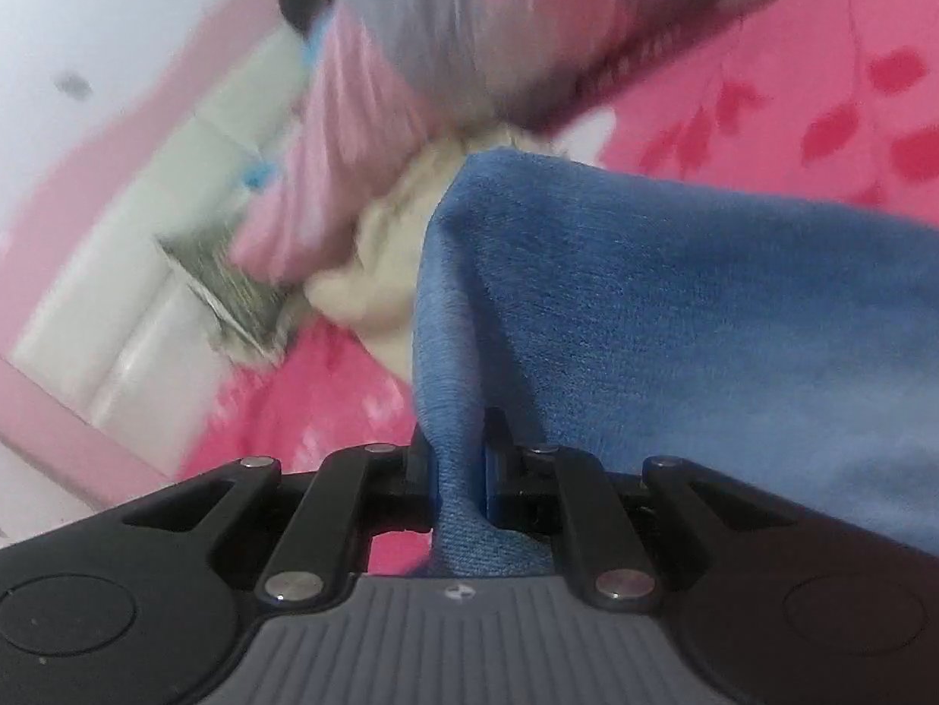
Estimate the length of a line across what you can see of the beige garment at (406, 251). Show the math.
True size ≈ 26.7 cm
Endpoints: (356, 334), (477, 136)
Apparent size = sqrt((477 - 356)^2 + (334 - 136)^2) = 232 px
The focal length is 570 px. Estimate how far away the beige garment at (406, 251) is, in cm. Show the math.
Depth = focal length * true size / apparent size = 570 * 26.7 / 232 = 65.6 cm
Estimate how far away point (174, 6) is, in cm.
117.8
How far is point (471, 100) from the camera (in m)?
0.617
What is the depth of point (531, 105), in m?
0.639
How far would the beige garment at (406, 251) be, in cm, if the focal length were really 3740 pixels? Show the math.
Depth = focal length * true size / apparent size = 3740 * 26.7 / 232 = 430.4 cm
